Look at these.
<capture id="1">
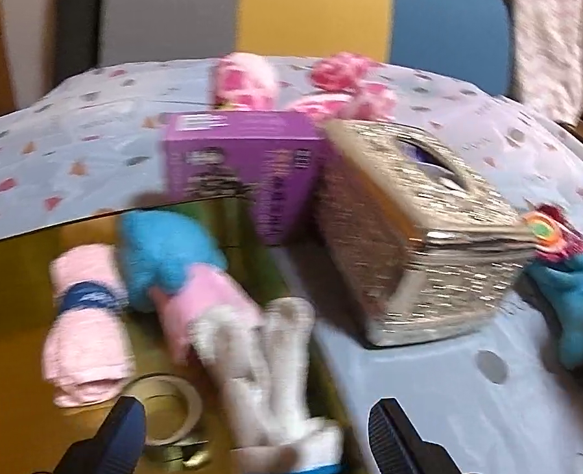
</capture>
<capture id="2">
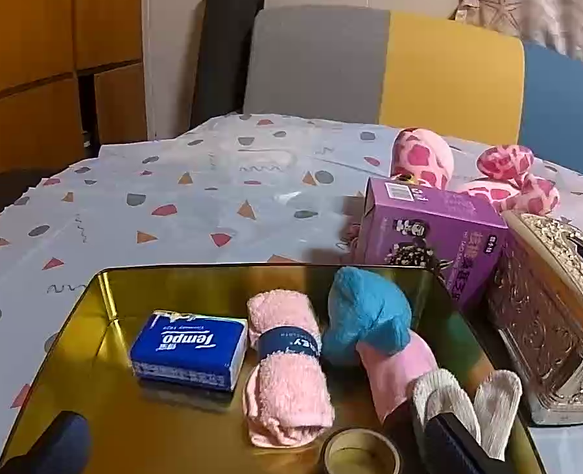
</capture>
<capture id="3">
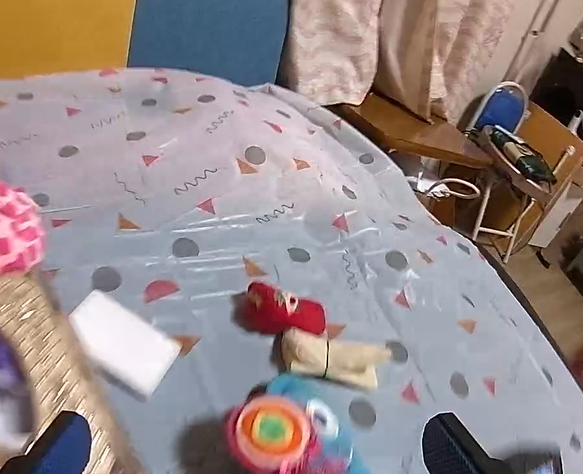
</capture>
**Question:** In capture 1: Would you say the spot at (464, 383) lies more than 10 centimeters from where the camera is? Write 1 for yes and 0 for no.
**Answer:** 1

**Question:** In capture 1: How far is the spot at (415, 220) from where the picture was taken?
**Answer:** 22.2 centimeters

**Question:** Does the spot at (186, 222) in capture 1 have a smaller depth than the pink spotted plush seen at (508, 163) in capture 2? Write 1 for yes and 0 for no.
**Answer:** 1

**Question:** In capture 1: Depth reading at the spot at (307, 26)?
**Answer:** 91.0 centimeters

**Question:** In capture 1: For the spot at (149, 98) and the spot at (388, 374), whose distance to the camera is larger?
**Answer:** The spot at (149, 98)

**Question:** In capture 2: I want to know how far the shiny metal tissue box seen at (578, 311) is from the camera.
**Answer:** 21.6 centimeters

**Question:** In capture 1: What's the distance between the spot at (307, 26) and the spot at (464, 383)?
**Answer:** 91.7 centimeters

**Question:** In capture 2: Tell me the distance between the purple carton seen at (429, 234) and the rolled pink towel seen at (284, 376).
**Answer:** 16.4 centimeters

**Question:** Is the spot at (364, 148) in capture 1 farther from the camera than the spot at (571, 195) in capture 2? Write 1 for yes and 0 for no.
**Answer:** 0

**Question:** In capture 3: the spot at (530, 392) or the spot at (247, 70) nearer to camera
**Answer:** The spot at (530, 392)

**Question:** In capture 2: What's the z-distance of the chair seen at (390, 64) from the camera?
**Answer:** 96.3 centimeters

